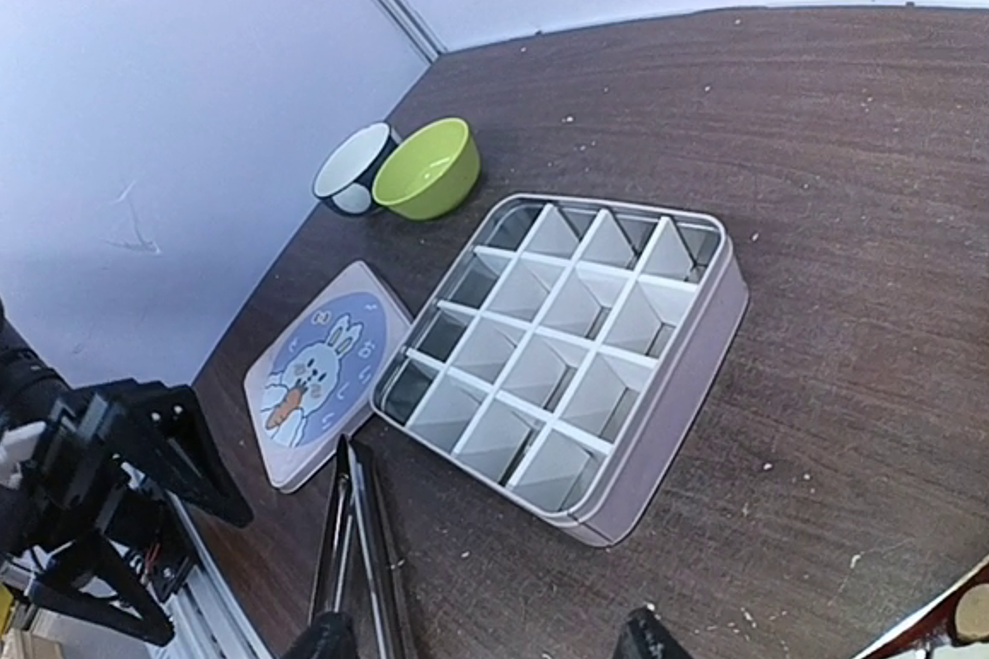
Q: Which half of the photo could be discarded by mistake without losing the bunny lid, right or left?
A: right
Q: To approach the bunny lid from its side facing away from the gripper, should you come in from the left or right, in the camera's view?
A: left
